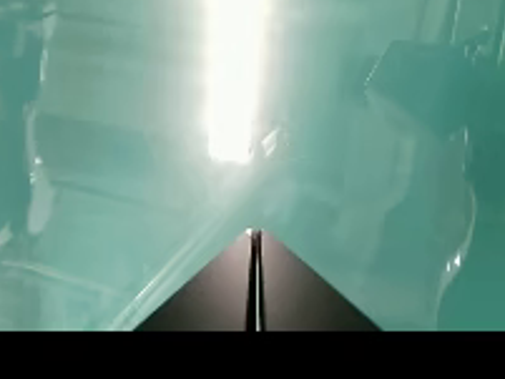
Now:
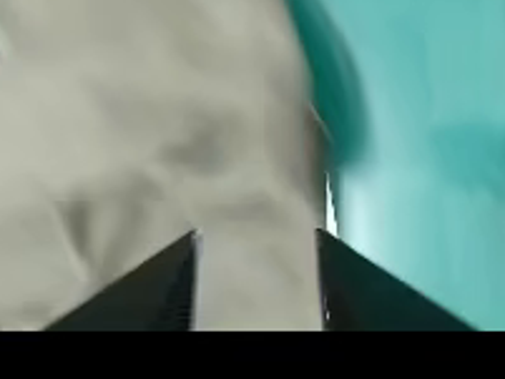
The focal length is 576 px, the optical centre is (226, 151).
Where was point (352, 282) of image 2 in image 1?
on the gripper
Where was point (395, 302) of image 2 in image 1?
on the gripper
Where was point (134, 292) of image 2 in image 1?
on the gripper
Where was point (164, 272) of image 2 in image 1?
on the gripper
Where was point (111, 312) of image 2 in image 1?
on the gripper
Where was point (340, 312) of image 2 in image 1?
on the gripper
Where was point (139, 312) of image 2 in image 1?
on the gripper
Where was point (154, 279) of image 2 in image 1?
on the gripper
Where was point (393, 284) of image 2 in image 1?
on the gripper
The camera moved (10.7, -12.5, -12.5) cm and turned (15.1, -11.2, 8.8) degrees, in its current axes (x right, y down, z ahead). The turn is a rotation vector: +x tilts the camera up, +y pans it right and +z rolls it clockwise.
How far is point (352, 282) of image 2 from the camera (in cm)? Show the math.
Same point in image 1: it moves with the camera, so can't triangulate
Estimated depth ≈ 15.0 cm
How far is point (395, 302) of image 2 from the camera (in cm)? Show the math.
Same point in image 1: it moves with the camera, so can't triangulate
Estimated depth ≈ 13.7 cm
